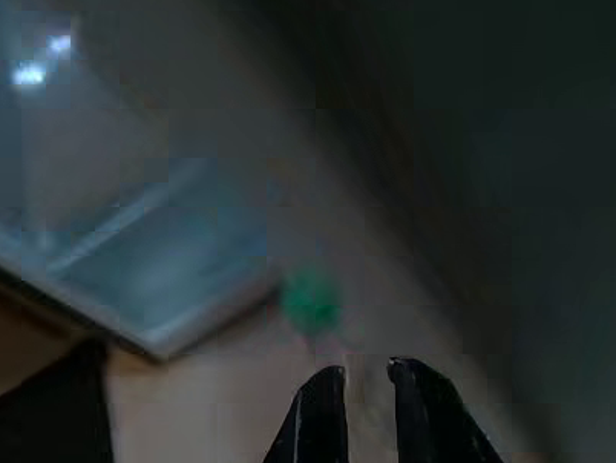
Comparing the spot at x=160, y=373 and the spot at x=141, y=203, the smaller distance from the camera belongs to the spot at x=141, y=203.
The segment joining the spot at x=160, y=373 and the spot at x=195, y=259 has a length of 278 mm.
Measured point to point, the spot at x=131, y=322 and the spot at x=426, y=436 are 942 mm apart.
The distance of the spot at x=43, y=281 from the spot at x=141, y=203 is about 183 mm.
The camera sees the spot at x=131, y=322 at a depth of 969 mm.
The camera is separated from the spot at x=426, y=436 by 81 mm.
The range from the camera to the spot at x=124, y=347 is 984 mm.
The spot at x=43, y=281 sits 875 mm from the camera.
